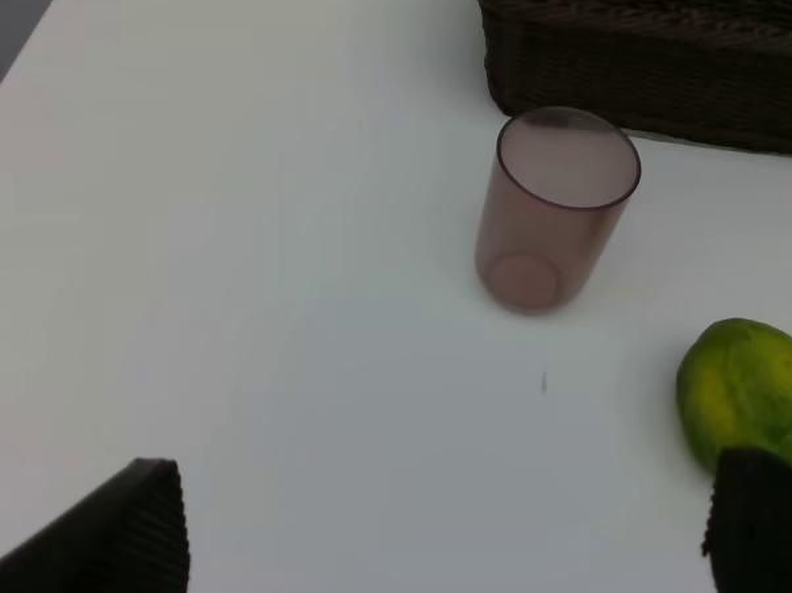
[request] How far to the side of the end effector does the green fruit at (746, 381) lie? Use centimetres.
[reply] right by 14.1
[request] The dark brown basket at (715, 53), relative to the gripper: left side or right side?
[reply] right
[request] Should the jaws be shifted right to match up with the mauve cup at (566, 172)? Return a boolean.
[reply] True
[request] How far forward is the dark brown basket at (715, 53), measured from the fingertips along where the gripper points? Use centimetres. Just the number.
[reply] 37.0
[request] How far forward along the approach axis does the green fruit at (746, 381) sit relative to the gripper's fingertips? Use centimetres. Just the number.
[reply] 21.3
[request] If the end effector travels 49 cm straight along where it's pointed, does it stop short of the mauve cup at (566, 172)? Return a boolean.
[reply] False
